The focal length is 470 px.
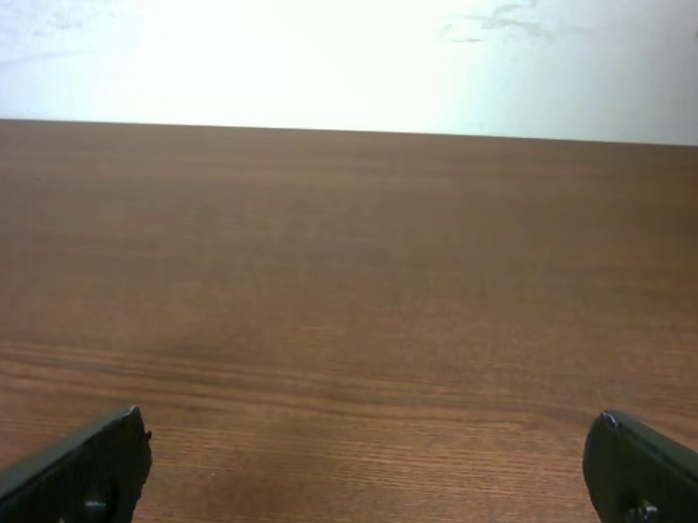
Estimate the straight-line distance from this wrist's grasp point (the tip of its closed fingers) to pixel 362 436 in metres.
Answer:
0.18

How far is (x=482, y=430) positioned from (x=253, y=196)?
1.052 feet

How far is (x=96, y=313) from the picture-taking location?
34.9 centimetres

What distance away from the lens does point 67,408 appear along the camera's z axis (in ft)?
0.93

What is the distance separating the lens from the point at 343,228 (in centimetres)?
43.4

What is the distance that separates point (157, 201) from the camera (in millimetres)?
476

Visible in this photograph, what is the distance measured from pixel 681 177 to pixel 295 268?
17.33 inches

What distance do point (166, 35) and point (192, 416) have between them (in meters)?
0.48

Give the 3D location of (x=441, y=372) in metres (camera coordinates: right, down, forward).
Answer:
(0.059, 0.071, 0.300)

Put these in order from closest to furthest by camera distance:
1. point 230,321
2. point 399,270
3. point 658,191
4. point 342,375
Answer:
point 342,375
point 230,321
point 399,270
point 658,191

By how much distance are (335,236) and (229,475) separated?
22.6cm

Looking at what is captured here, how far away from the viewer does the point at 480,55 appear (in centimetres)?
54.3

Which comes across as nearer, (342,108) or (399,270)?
(399,270)

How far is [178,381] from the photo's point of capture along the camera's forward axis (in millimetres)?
298

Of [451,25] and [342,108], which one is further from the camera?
[342,108]

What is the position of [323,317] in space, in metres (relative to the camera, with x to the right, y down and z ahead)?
(-0.018, 0.040, 0.341)

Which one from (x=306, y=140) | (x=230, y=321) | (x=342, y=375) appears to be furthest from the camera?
(x=306, y=140)

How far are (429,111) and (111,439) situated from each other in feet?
1.87

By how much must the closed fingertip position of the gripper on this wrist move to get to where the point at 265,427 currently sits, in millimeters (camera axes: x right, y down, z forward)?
(-51, 60, 176)

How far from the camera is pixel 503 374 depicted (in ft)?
0.98

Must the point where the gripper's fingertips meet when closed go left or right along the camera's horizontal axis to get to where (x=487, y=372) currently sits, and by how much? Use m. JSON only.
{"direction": "right", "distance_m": 0.085}

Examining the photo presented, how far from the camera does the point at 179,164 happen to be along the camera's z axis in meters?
0.54

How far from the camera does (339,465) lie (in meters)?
0.25

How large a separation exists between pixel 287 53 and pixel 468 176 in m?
0.26

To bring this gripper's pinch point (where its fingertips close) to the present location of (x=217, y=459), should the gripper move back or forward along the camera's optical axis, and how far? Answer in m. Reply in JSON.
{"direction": "forward", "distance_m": 0.160}

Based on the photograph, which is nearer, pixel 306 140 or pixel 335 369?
pixel 335 369

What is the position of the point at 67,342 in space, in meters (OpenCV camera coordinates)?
(-0.191, 0.055, 0.326)
